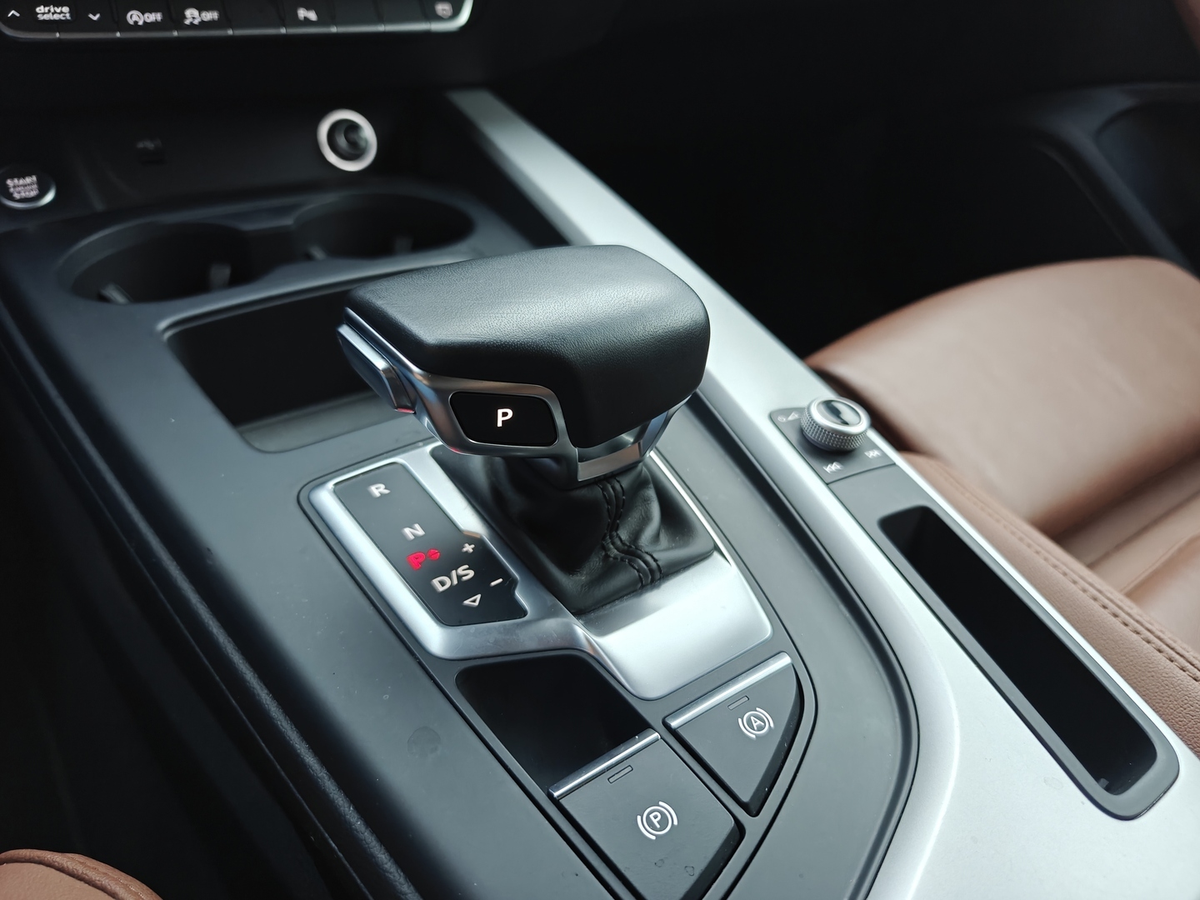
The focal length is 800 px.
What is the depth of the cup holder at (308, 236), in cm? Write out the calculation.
Edges: (74, 276), (471, 220)
Real size ≈ 19.8 cm
Size in pixels = √((471 − 74)² + (276 − 220)²) = 401 px
Depth = focal length × real size / size in pixels = 800 × 19.8 / 401 = 39.5 cm
